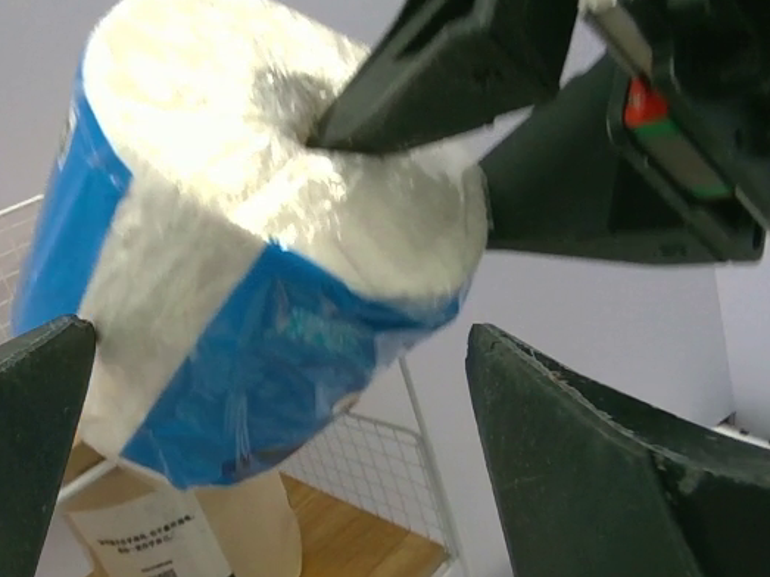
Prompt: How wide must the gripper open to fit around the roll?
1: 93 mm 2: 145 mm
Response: 1

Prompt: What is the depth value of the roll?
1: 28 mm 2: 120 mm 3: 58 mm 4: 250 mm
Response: 2

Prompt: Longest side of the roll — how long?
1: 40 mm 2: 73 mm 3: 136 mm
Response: 3

